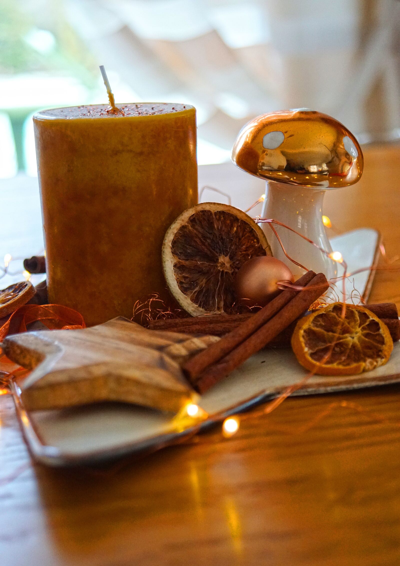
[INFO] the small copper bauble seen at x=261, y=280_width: 2.5 cm.
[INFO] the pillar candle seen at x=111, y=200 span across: 6.8 cm.
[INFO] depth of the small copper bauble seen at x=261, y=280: 39.9 cm.
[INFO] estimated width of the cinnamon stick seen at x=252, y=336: 1.2 cm.
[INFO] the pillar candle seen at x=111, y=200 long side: 9.9 cm.
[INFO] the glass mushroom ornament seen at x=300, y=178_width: 5.6 cm.
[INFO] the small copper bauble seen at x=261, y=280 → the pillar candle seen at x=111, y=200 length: 7.4 cm.
